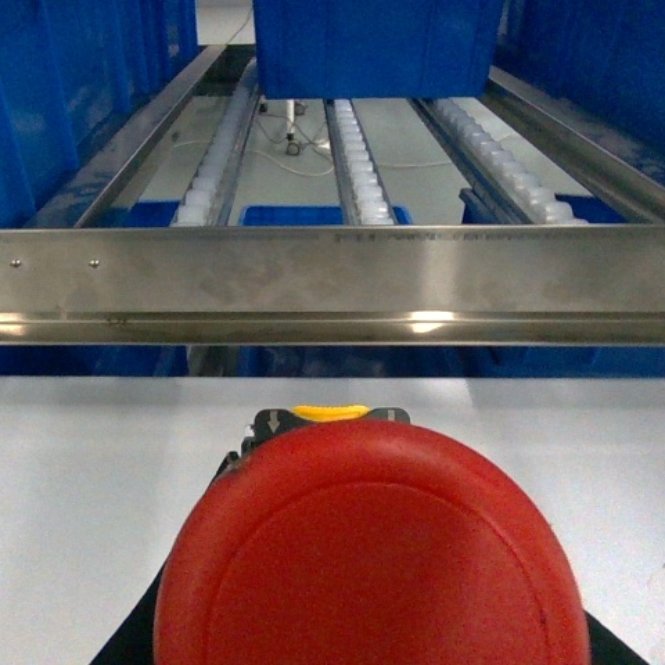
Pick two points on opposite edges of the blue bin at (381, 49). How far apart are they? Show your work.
Real size ≈ 31.8 cm
Opposite edges: (258, 49), (492, 49)
Apparent size = 492 − 258 = 234 px
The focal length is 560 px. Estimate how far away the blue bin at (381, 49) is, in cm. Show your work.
Depth = focal length × real size / apparent size = 560 × 31.8 / 234 = 76.1 cm
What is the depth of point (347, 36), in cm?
74.2
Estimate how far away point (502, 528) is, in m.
0.064
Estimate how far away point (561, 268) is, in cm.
38.3
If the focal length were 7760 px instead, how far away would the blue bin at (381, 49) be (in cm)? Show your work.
Depth = focal length × real size / apparent size = 7760 × 31.8 / 234 = 1054.6 cm
